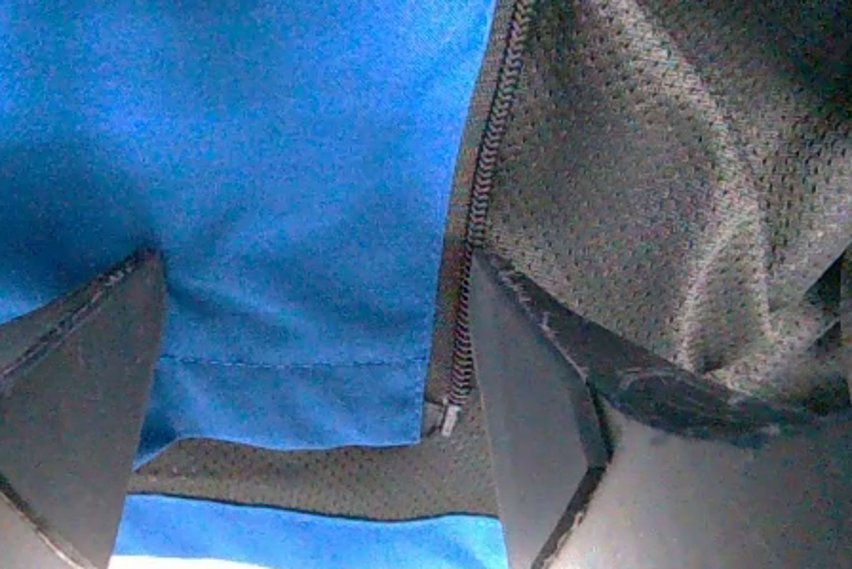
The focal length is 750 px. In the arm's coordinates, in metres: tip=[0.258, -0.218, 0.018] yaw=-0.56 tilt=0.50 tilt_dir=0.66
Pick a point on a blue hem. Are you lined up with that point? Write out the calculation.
Blue hem: pixel (297, 379)
Spot straight below the gripper: (312, 270)
Gap right in the picture ≈ -0.005 m
Gap up in the picture ≈ -0.023 m
Picture right, in the arm's axes = (cos(yaw), sin(yaw)) = (cos(-0.56), sin(-0.56)) = (0.847, -0.531)
Picture up, in the arm's axes = (-sin(yaw), cos(yaw)) = (0.531, 0.847)
Move = gap right × picture right + gap up × picture up = -0.005 × (0.847, -0.531) + (-0.023) × (0.531, 0.847) = (-0.016, -0.017) m
Goal = tip + move = (0.258, -0.218) + (-0.016, -0.017) = (0.242, -0.235) m
Distance to move = √((-0.016)² + (-0.017)²) = 0.023 m
Lined up (within 0.02 m)? 0.023 ≥ 0.02, so no
